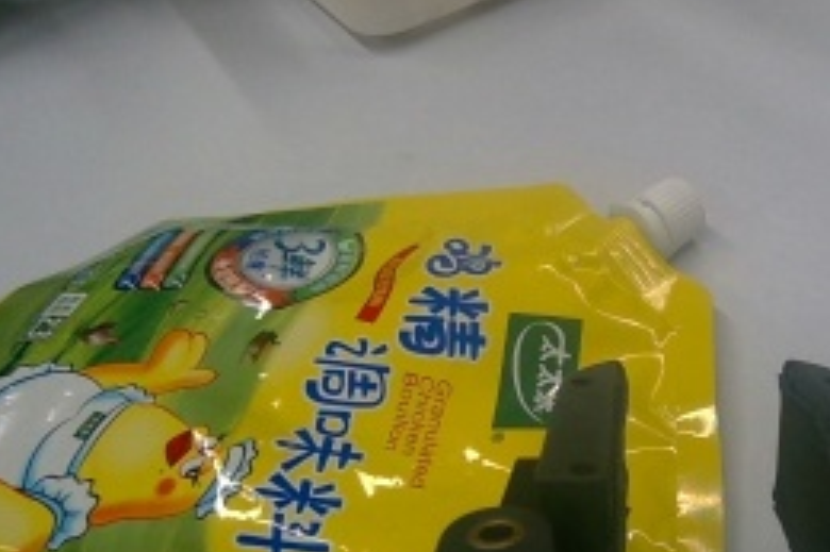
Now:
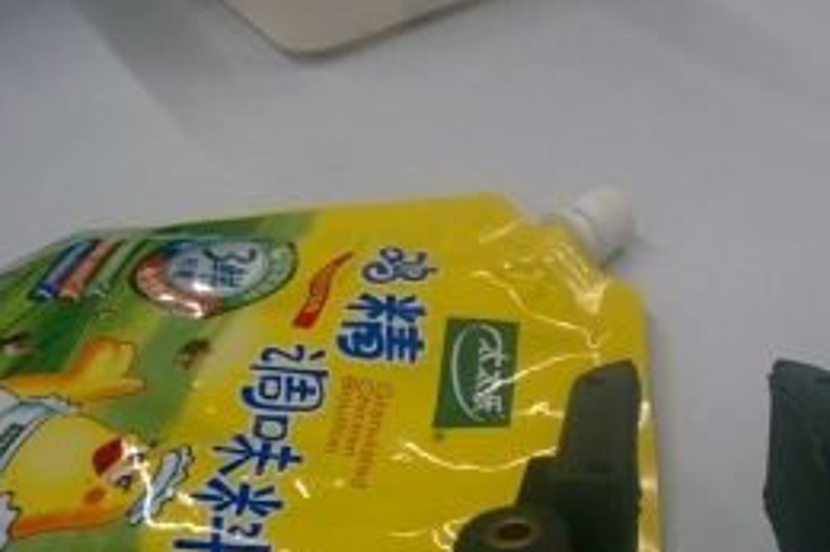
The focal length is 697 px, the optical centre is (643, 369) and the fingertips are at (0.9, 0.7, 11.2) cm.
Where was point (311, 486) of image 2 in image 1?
[370, 485]
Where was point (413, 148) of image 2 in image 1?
[481, 136]
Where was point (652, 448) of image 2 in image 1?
[718, 456]
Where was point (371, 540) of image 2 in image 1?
[426, 542]
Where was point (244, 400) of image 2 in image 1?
[308, 394]
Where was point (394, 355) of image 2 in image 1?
[455, 352]
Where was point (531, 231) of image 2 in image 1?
[597, 223]
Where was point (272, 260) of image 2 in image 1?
[340, 251]
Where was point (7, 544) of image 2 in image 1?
[87, 530]
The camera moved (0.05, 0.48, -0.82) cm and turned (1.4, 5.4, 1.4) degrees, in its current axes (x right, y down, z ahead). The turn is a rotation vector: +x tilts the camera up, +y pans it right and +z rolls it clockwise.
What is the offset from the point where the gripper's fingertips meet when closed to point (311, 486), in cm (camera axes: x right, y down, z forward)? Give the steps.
In image 1: (370, 485)
Lens distortion: small
Corrected for the turn = (370, 485) rotated by (-1.4, -5.4, -1.4) degrees = (293, 516)
Disparity in y = 516 - 486 = 30 px
Pixels from centre = 516 - 369 = 147 px
Depth = (focal length * move down - pixels from centre * move ahead) / disparity = (697 * 0.48 - 147 * (-0.82)) / 30 = (334.56 - (-120.54)) / 30 = 455.1 / 30 = 15.2 cm
Right of the camera = (x - centre x) * depth / focal length = (311 - 643) * 15.2 / 697 = -7.2 cm
Down from the camera = (y - centre y) * depth / focal length = (486 - 369) * 15.2 / 697 = 2.6 cm
Offset = (right, down, depth) - fingertips = (-7.2, 2.6, 15.2) - (0.9, 0.7, 11.2) = (-8.1, 1.9, 4.0) cm
Would closing now pinch that exact spot? no
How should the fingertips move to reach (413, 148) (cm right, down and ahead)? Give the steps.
In image 1: (481, 136)
Lens distortion: small
Corrected for the turn = (481, 136) rotated by (-1.4, -5.4, -1.4) degrees = (406, 154)
Disparity in x = 406 - 413 = -7 px, too small to triangulate
Depth: about 26.8 cm
Right of the camera = (x - centre x) * depth / focal length = (413 - 643) * 26.8 / 697 = -8.8 cm
Down from the camera = (y - centre y) * depth / focal length = (148 - 369) * 26.8 / 697 = -8.5 cm
Offset = (right, down, depth) - fingertips = (-8.8, -8.5, 26.8) - (0.9, 0.7, 11.2) = (-9.7, -9.2, 15.6) cm
Would closing now pinch that exact spot? no
